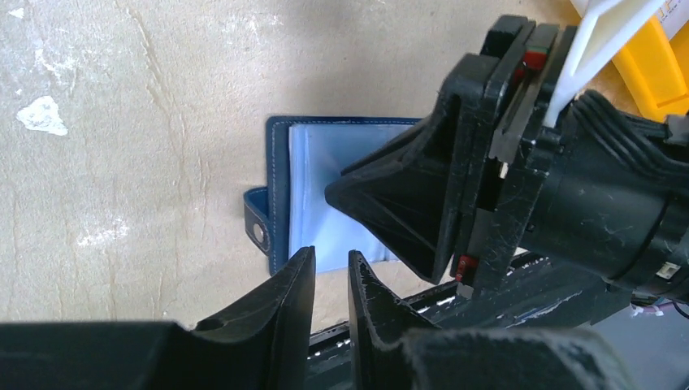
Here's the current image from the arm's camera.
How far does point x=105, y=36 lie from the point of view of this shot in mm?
155 mm or so.
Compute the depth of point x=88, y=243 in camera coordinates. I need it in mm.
Its depth is about 181 mm.
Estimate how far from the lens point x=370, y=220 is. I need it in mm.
Close to 186 mm.
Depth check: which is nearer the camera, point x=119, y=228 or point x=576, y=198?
Going with point x=576, y=198.
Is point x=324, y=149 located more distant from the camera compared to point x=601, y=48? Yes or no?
Yes.
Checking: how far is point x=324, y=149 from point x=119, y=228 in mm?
118 mm
